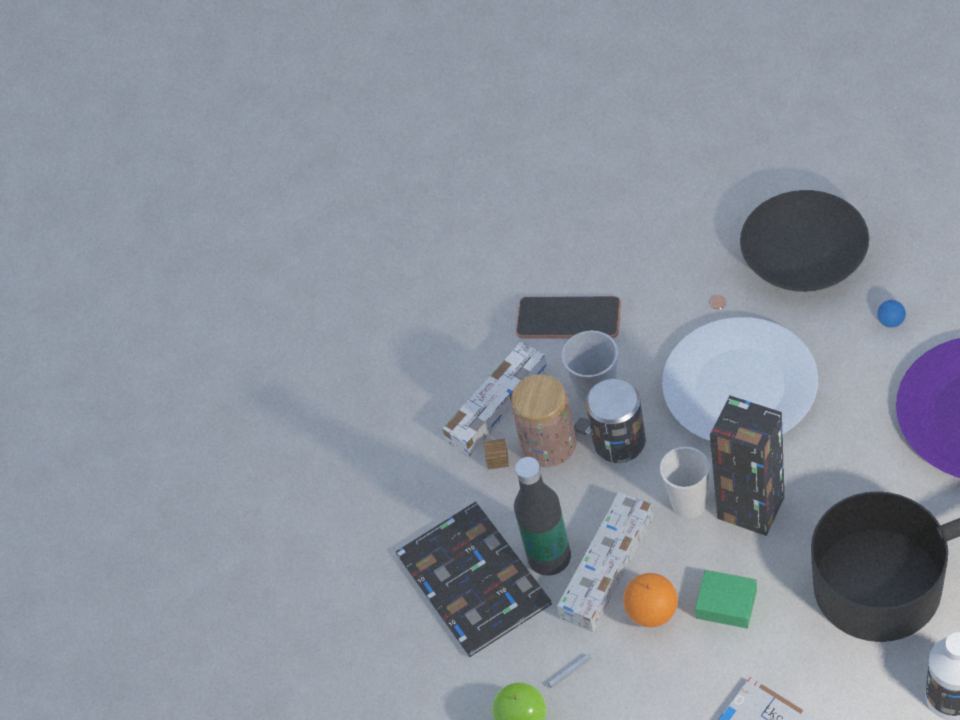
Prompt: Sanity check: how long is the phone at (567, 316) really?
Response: Approx. 15 centimetres

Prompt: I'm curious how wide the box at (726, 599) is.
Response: Approx. 7 centimetres

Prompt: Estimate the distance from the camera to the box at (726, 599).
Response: Approx. 239 centimetres

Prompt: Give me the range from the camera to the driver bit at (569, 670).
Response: Approx. 239 centimetres

